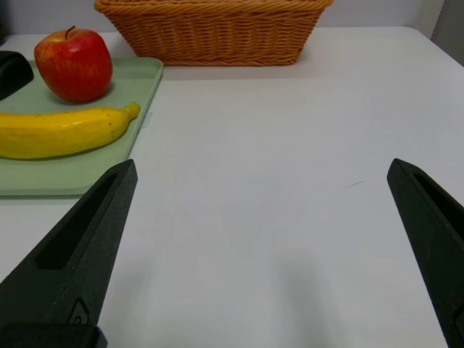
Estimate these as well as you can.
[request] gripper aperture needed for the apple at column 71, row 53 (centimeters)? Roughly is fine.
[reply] ~8 centimetres
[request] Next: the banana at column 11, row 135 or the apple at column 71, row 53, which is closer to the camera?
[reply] the banana
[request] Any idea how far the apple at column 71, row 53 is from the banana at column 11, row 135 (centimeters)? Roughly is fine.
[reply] ~11 centimetres
